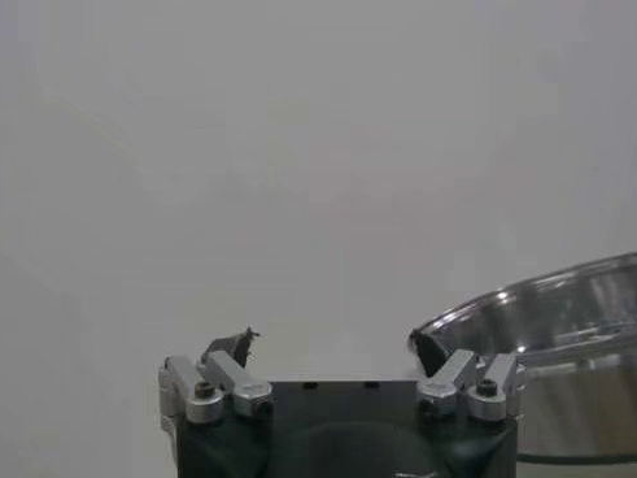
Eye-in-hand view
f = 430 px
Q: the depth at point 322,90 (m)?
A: 0.670 meters
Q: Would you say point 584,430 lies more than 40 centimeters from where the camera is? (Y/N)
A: N
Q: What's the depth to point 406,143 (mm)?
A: 695 millimeters
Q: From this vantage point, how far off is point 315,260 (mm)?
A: 655 millimeters
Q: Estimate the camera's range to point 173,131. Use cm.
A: 62.3 centimeters
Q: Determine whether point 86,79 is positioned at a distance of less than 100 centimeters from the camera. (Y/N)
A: Y
